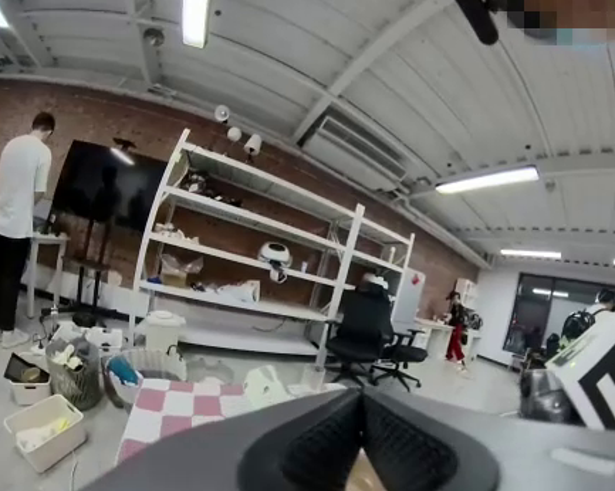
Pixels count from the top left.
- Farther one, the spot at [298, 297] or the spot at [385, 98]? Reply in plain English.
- The spot at [298, 297], I'd say.
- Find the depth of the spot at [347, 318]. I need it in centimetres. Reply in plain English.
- I'd say 217 centimetres.
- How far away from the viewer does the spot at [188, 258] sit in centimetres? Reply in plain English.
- Roughly 236 centimetres.
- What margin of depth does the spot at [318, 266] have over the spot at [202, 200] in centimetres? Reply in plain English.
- Depth difference is 104 centimetres.
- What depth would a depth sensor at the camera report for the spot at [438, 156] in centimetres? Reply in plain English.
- It's about 231 centimetres away.
